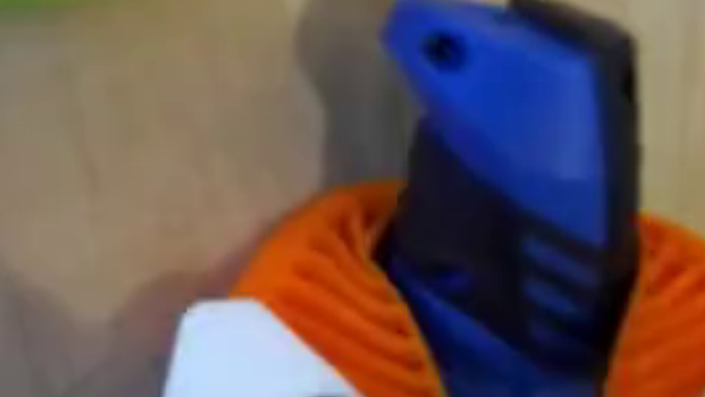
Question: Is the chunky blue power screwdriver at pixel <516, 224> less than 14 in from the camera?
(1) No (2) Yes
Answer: 2

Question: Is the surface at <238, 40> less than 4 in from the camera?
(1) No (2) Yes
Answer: 1

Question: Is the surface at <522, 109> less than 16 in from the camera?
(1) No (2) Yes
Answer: 2

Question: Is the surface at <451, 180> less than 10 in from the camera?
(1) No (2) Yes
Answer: 2

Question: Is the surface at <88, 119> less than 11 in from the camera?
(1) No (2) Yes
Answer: 2

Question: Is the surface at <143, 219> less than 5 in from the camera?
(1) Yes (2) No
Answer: 2

